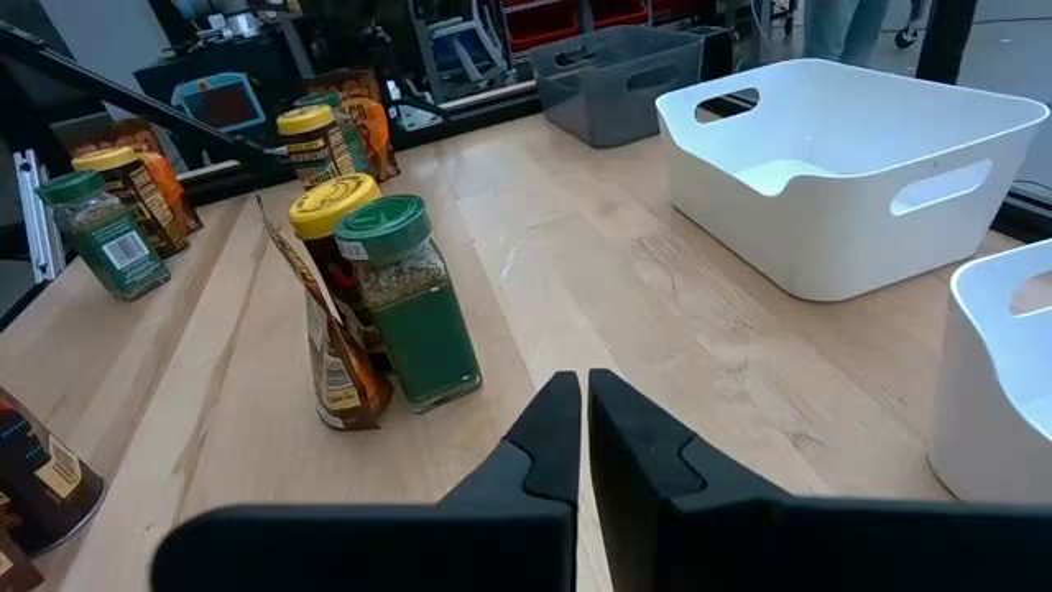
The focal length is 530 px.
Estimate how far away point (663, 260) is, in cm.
36.6
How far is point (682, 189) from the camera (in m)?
0.396
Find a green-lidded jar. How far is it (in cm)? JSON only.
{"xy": [385, 240], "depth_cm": 23.5}
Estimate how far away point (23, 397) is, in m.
0.373
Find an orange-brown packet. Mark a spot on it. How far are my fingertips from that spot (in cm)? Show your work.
Where the fingertips would meet: pixel (580, 389), depth ~ 10.9 cm
Orange-brown packet: pixel (161, 173), depth ~ 54.1 cm
Forward = object depth - fingertip depth = 54.1 - 10.9 = 43.2 cm
Right of the fingertips ~ -38.8 cm
Down from the fingertips ~ -14.7 cm
Total distance = sqrt(forward**2 + right**2 + down**2) = sqrt(43.2**2 + (-38.8)**2 + (-14.7)**2) = 59.9 cm
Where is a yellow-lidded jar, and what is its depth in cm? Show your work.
Location: (313, 134)
Opposite edges: (290, 154), (341, 133)
Size in the image = sqrt((341 - 290)**2 + (154 - 133)**2) = 55 px
True size ~ 4.9 cm
Depth = focal length * true size / size in the image = 530 * 4.9 / 55 = 47.2 cm
